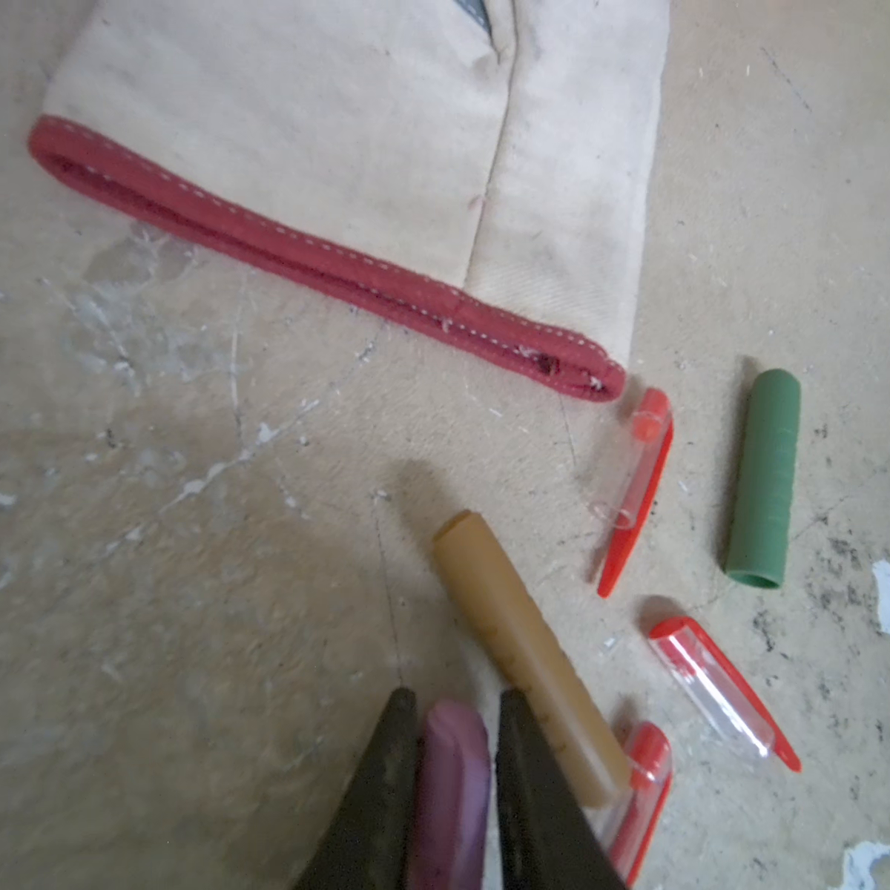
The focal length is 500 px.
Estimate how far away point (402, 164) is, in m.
0.11
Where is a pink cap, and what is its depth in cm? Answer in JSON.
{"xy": [453, 788], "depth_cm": 8.1}
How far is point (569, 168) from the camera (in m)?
0.13
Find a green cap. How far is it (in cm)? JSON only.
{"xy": [765, 476], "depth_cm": 13.3}
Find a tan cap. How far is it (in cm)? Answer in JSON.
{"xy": [523, 654], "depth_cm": 9.5}
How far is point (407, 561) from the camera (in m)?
0.10
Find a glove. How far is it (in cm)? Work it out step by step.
Pixel: (364, 153)
Edge pixels: (31, 129), (646, 203)
Apparent span = √((646 - 31)² + (203 - 129)²) = 619 px
Real span ≈ 13.6 cm
Distance = focal length × real span / apparent span = 500 × 13.6 / 619 = 11.0 cm
